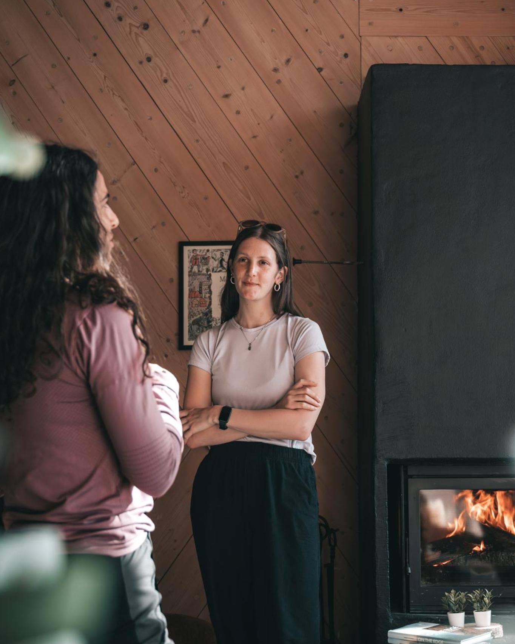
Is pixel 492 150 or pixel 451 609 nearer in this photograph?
pixel 451 609

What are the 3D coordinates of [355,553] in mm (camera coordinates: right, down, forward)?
(437, 1037, 3109)

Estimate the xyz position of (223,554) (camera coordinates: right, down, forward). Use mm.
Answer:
(-106, 730, 2183)

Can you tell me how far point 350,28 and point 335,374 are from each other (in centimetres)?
167

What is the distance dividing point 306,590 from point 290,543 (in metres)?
0.16

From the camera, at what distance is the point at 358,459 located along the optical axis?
3137 mm

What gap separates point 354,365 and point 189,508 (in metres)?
0.97

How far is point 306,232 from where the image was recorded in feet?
10.7

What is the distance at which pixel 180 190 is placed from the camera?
10.8ft

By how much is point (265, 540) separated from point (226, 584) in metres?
0.20

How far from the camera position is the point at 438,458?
2747mm

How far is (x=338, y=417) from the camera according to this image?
317 cm

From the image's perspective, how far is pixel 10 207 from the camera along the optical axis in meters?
1.05

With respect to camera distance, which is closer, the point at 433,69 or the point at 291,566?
the point at 291,566

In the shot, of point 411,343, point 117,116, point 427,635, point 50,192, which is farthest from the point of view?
point 117,116

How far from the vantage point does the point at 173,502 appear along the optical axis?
3141 mm

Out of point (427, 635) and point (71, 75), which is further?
point (71, 75)

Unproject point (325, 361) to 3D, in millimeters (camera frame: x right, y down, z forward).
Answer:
(231, 135, 2370)

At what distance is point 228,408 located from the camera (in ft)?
7.31

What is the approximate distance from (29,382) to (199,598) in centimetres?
237

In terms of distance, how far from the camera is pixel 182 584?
3115mm

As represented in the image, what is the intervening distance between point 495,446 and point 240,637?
1232 mm

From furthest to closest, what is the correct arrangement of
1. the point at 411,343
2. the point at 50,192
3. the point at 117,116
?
the point at 117,116, the point at 411,343, the point at 50,192
